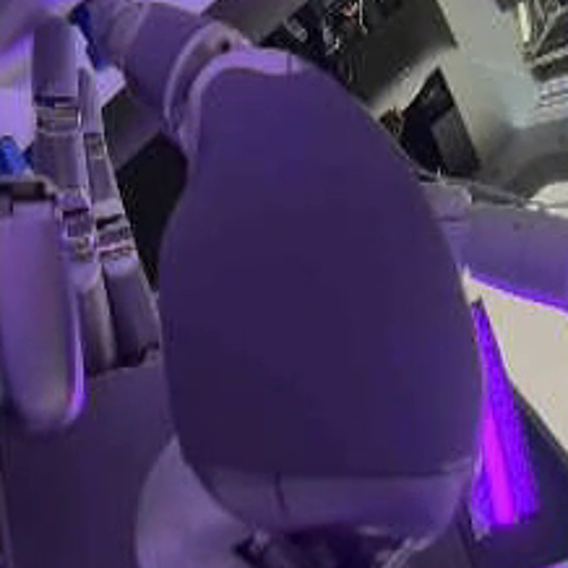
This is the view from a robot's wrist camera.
(1) Please report the distance between the lens and the spot at 235,16. Use cm. Number only.
Solution: 29.6
(2) How far is the spot at 40,27 from me, looking through this camera in cm? Number only.
Solution: 8.3
(3) From the spot at 394,16, how far is the spot at 29,16 in cm? Number only.
Solution: 154.6
(4) Camera distance of the spot at 22,149 in cm? Number only.
Solution: 15.0
(5) Which object has the greater depth, the spot at 84,3 or the spot at 394,16?
Solution: spot at 394,16
(6) If I'm looking through this camera, how far away is the spot at 29,16 in cm? Number only.
Solution: 7.6
(7) How far into the scene is the spot at 14,50, counting from the camera in cm? Number only.
Solution: 8.4
